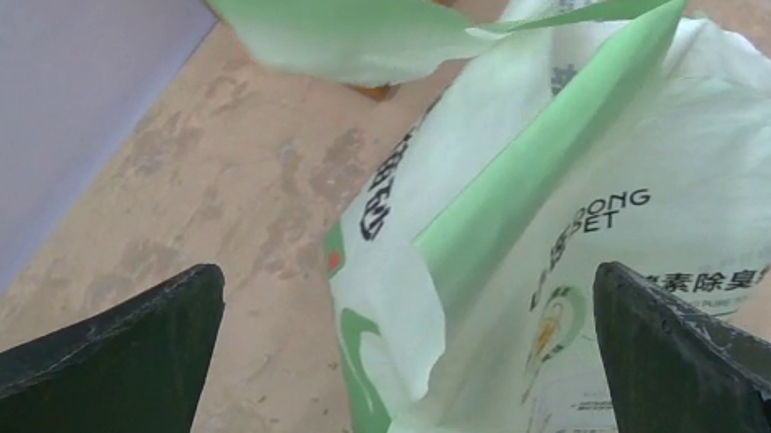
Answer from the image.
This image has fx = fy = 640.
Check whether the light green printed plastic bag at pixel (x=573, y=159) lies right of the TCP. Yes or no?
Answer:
Yes
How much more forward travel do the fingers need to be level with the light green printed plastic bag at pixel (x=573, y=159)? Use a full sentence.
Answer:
Ignoring sideways offset, the light green printed plastic bag at pixel (x=573, y=159) is ahead of the fingertips along the gripper's axis by 2.1 cm.
